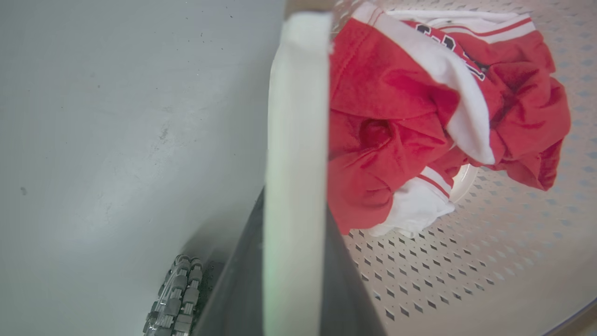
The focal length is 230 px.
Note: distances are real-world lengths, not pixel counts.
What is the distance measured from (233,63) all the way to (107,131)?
0.240 m

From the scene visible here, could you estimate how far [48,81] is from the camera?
34.1cm

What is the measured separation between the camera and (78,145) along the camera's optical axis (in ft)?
1.203

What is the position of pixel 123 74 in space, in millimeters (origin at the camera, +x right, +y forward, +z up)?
(-286, 363, 141)

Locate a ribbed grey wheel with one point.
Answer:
[175, 299]

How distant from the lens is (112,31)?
0.349 m

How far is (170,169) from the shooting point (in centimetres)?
40.2

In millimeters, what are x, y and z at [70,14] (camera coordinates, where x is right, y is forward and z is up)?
(-356, 329, 229)

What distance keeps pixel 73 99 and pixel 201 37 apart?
0.757 ft

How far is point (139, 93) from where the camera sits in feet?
1.219

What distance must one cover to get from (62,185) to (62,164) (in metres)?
0.037

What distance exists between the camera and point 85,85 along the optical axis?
35.5 centimetres

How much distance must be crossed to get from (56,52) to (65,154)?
0.163 m

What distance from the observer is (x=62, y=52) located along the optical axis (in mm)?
338

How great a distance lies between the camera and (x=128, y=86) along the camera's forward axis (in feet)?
1.203
